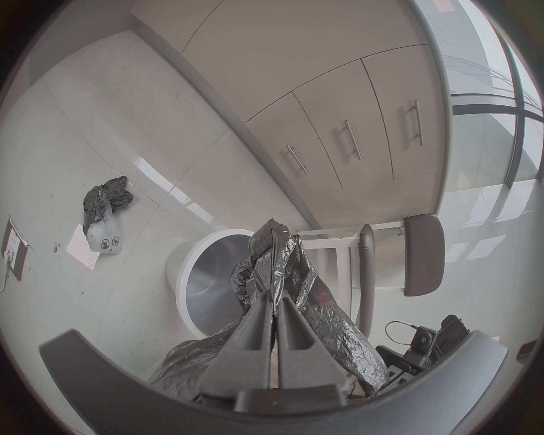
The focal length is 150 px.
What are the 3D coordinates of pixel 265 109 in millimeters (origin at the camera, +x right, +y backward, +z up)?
(-24, -435, 371)

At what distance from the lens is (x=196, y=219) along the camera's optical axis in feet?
1.469

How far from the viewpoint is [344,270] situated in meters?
0.388

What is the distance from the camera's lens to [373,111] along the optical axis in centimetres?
32.2

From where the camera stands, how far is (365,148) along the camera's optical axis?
43.2cm

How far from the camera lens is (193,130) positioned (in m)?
0.451

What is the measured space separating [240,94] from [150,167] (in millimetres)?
373

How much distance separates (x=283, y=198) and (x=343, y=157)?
0.410 m

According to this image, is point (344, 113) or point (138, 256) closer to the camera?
point (138, 256)

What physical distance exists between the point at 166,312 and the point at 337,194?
2.661 feet

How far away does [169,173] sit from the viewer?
0.387 m

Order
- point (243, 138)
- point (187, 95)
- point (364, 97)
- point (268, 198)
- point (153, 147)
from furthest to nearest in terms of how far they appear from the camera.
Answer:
point (268, 198) → point (243, 138) → point (187, 95) → point (153, 147) → point (364, 97)

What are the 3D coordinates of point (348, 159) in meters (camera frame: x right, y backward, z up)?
(0.289, -0.493, 0.220)

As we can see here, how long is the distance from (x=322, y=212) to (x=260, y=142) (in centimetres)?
51.0

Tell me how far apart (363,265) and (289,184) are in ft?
1.821

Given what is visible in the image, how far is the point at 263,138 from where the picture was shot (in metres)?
0.536

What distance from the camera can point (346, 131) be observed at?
0.410 metres

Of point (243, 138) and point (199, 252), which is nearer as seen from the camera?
point (199, 252)

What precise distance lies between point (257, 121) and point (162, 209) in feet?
1.445

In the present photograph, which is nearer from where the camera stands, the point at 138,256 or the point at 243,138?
the point at 138,256

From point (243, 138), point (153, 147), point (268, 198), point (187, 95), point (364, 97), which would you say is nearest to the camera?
point (364, 97)

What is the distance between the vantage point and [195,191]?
453 mm

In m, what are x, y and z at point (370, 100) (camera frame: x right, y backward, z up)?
(0.283, -0.299, 0.336)
